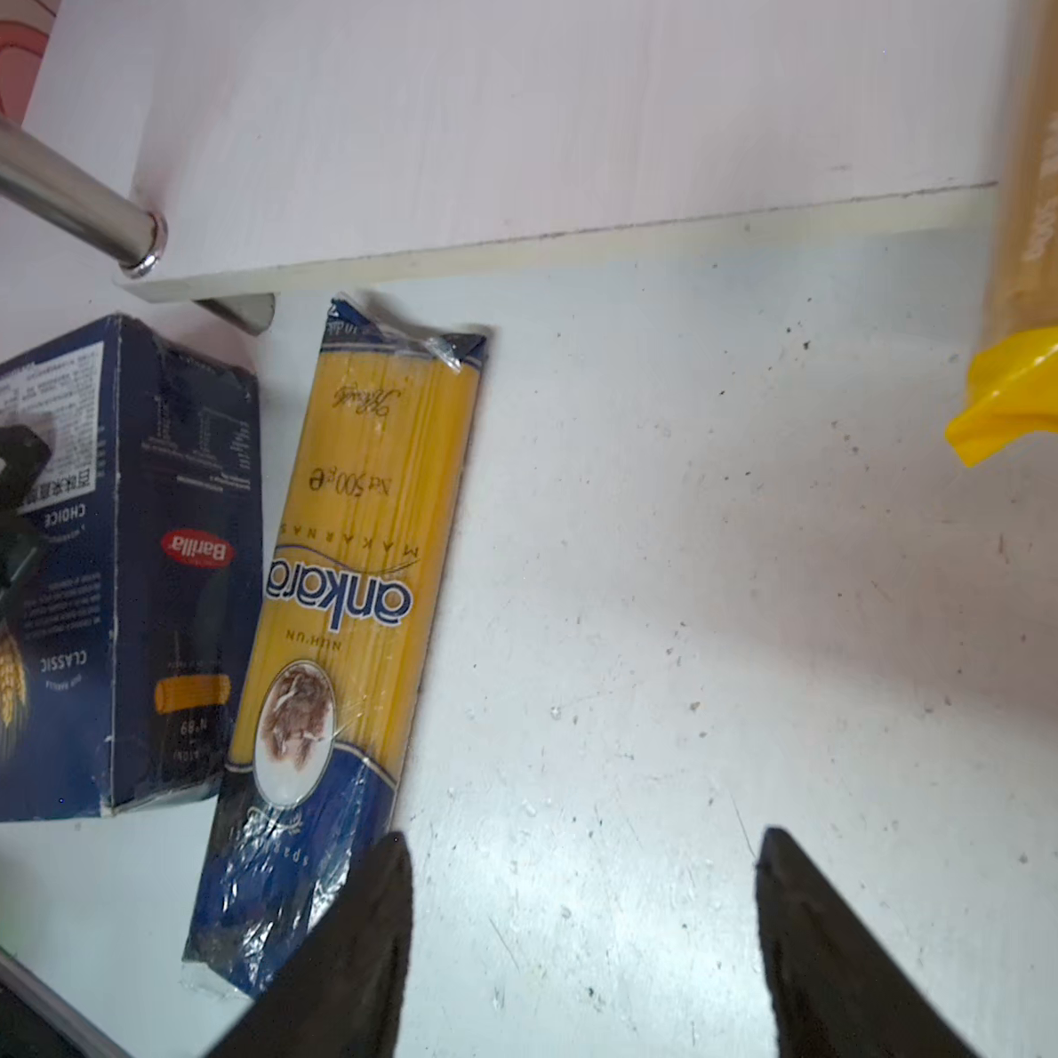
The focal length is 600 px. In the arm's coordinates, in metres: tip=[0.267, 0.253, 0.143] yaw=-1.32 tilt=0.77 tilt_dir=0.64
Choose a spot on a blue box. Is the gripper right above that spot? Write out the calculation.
Blue box: at (122, 564)
Where the gripper would land: (708, 761)
Offset right in the image ≈ -0.224 m
Offset up in the image ≈ 0.067 m
Image right, in the arm's axes = (cos(yaw), sin(yaw)) = (cos(-1.32), sin(-1.32)) = (0.248, -0.969)
Image up, in the arm's axes = (-sin(yaw), cos(yaw)) = (0.969, 0.248)
Move = offset right × image right + offset up × image up = -0.224 × (0.248, -0.969) + 0.067 × (0.969, 0.248) = (0.009, 0.234) m
New position = tip + move = (0.267, 0.253) + (0.009, 0.234) = (0.276, 0.487) m
Length of the move = √(0.009² + 0.234²) = 0.234 m
Lined up (within 0.02 m)? 0.234 ≥ 0.02, so no
